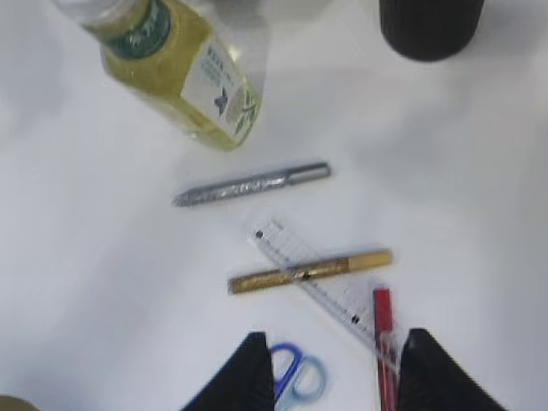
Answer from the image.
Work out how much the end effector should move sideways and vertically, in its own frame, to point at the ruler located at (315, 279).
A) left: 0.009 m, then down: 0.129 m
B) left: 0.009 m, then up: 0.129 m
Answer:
A) left: 0.009 m, then down: 0.129 m
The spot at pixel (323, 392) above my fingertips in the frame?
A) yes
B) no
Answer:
B) no
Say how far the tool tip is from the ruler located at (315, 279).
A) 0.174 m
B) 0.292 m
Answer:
B) 0.292 m
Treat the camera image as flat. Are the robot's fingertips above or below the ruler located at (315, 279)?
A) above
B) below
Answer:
B) below
